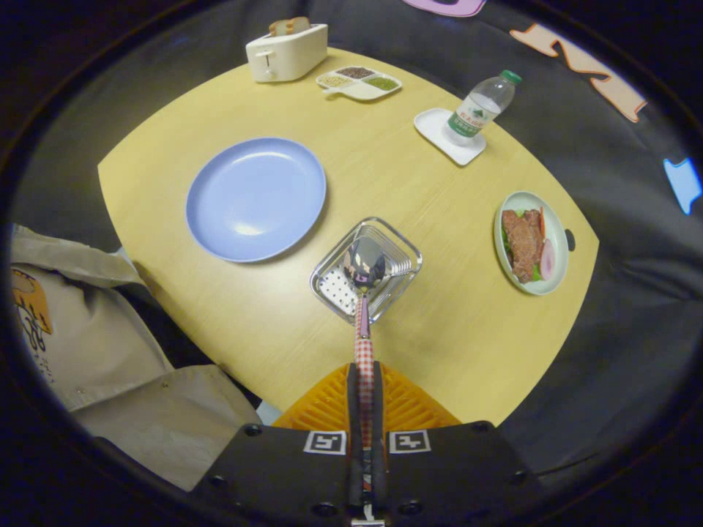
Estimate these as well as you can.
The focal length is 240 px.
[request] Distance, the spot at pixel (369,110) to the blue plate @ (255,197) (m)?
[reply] 0.289 m
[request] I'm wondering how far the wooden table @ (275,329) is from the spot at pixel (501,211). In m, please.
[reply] 0.400 m
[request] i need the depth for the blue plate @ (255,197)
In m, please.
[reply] 0.326 m
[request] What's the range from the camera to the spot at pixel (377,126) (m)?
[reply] 0.367 m
